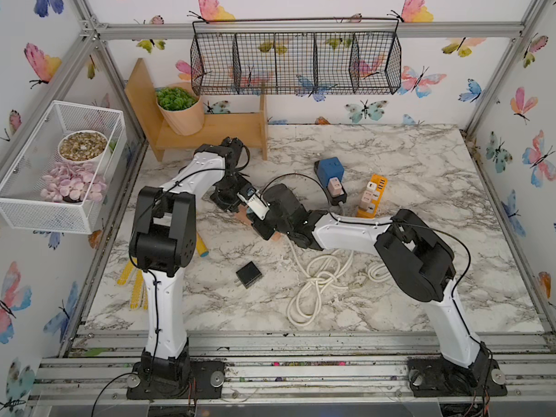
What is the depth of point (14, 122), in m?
0.724
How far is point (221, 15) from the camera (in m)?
0.954
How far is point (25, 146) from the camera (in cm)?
66.0
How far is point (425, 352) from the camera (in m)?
0.805
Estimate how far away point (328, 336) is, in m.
0.835
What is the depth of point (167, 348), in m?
0.630
